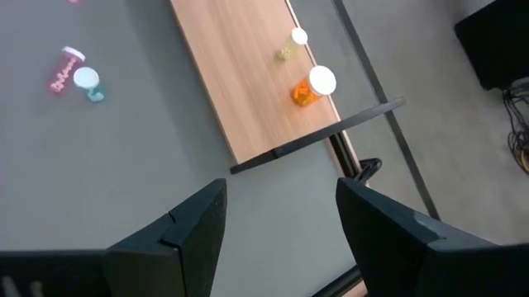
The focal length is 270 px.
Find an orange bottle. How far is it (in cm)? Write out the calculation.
Pixel: (316, 86)
Edge pixels: (298, 104), (331, 71)
Size in the image = √((331 - 298)² + (104 - 71)²) = 47 px
Physical size ≈ 7.1 cm
Depth = focal length · physical size / size in the image = 270 · 7.1 / 47 = 40.8 cm
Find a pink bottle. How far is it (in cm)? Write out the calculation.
Pixel: (72, 57)
Edge pixels: (54, 92), (76, 49)
Size in the image = √((76 - 54)² + (92 - 49)²) = 48 px
Physical size ≈ 6.5 cm
Depth = focal length · physical size / size in the image = 270 · 6.5 / 48 = 36.6 cm
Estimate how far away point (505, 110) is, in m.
2.08
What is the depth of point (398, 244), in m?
0.07
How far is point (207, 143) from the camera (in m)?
0.42
